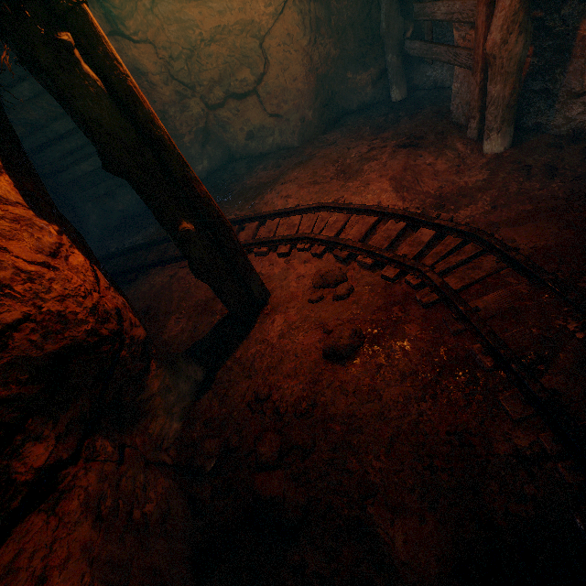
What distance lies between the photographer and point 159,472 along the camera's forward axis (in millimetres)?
2496

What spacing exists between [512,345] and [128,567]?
309cm

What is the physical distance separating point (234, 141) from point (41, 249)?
6492mm

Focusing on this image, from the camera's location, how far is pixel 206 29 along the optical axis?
18.1ft

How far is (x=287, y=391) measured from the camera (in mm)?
2781

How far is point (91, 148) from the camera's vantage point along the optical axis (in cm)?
640

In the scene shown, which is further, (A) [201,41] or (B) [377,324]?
(A) [201,41]

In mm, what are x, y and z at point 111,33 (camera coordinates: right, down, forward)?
(-3291, -4700, 5305)

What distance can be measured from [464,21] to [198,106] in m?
5.19

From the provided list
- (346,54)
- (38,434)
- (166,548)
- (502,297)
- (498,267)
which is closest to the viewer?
(38,434)

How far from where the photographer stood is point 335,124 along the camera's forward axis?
6742 mm

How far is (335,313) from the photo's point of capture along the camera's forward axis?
10.7ft

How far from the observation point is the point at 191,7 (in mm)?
5266

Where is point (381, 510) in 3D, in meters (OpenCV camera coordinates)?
(0.61, 1.49, 2.01)

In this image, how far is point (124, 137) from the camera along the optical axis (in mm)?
2203

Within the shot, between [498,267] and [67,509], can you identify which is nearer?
[67,509]

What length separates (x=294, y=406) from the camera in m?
2.63

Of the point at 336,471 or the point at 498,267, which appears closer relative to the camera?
the point at 336,471

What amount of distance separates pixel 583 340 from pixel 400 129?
4.80m

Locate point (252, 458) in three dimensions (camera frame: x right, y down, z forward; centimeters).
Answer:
(-35, 142, 252)

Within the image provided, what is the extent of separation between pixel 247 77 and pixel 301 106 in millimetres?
1273

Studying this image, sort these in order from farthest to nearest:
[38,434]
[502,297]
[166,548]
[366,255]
[366,255]
[502,297]
[166,548]
[38,434]

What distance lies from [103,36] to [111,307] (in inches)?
72.4
